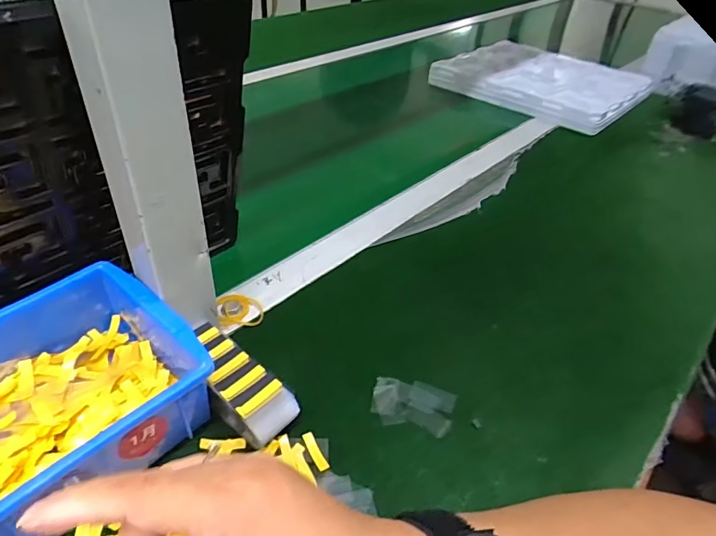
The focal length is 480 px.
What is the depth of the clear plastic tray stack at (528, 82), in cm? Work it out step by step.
Opposite edges: (434, 62), (628, 111)
Actual span ≈ 35.0 cm
Apparent span = √((628 - 434)² + (111 - 62)²) = 200 px
Distance from the camera = focal length × actual span / apparent span = 480 × 35.0 / 200 = 84.0 cm
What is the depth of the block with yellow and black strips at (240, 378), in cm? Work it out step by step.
Opposite edges: (194, 329), (289, 424)
Actual span ≈ 9.3 cm
Apparent span = √((289 - 194)² + (424 - 329)²) = 134 px
Distance from the camera = focal length × actual span / apparent span = 480 × 9.3 / 134 = 33.3 cm
